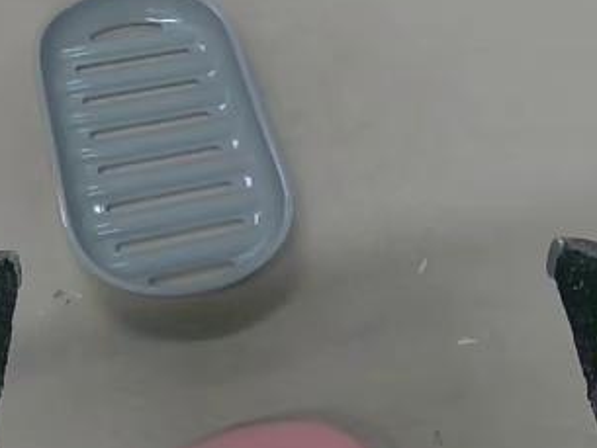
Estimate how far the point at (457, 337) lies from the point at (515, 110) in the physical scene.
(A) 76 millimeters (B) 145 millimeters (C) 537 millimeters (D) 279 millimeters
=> A
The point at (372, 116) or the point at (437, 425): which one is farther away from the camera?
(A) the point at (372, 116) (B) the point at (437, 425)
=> A
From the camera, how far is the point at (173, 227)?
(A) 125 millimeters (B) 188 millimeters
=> B
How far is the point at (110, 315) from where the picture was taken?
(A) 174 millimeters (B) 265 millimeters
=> A
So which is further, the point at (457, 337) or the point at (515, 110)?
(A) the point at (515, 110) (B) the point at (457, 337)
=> A
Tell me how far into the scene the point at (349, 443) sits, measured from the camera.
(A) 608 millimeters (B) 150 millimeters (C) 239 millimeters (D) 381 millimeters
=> B
